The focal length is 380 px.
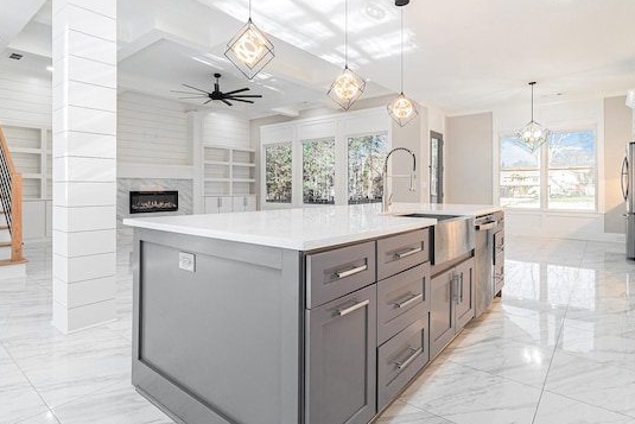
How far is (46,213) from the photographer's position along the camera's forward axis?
21.8ft

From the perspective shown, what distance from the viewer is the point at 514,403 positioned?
1942mm

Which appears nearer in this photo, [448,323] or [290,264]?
[290,264]

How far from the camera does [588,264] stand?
18.0ft

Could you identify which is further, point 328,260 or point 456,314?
point 456,314

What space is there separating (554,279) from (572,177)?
171 inches

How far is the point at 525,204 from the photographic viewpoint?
842 cm

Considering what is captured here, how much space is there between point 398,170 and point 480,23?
403 centimetres

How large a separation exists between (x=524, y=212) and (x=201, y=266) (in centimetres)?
838

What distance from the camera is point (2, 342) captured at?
247 cm

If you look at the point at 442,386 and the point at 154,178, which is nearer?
the point at 442,386

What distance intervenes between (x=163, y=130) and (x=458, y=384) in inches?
331

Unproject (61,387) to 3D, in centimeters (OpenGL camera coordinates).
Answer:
(-134, -92, -195)

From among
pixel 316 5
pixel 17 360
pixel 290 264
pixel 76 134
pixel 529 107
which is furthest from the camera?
pixel 529 107

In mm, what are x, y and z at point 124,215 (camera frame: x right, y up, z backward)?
(-4129, -72, -7891)

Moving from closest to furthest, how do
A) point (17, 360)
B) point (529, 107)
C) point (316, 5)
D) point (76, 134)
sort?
point (17, 360) < point (76, 134) < point (316, 5) < point (529, 107)

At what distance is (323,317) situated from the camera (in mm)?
1292

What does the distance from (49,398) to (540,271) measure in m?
5.26

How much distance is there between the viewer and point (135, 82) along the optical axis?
6.92m

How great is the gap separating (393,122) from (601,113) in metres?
3.90

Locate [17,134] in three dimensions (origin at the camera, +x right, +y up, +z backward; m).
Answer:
(-5.35, 1.38, -6.48)

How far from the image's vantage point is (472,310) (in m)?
2.83

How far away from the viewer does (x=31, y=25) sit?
5098mm
